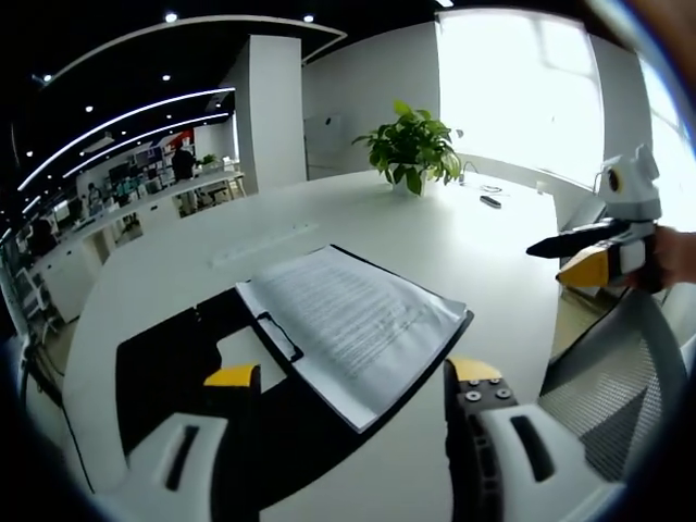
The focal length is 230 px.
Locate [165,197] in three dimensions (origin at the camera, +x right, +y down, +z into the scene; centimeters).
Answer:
(-176.3, -60.5, 159.6)

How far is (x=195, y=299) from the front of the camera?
0.34 metres

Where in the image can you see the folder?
(164, 360)

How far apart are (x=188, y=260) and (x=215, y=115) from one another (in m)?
6.89

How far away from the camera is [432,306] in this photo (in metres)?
0.29

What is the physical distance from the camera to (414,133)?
2.339 feet

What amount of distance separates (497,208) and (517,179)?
4.899 ft

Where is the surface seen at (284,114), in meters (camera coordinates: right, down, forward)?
(-0.839, -1.847, 2.388)

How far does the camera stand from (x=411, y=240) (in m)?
0.50

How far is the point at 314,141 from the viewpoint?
10.678 ft

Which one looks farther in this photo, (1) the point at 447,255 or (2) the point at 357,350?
(1) the point at 447,255

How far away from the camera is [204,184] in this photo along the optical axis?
190.0 cm

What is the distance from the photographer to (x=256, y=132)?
7.394 ft

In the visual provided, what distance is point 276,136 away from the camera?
2.46 m

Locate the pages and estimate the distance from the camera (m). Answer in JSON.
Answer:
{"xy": [348, 315], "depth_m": 0.291}

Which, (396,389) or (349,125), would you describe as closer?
(396,389)

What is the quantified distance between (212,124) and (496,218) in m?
7.16

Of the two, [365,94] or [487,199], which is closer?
[487,199]

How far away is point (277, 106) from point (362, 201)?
246.4 cm
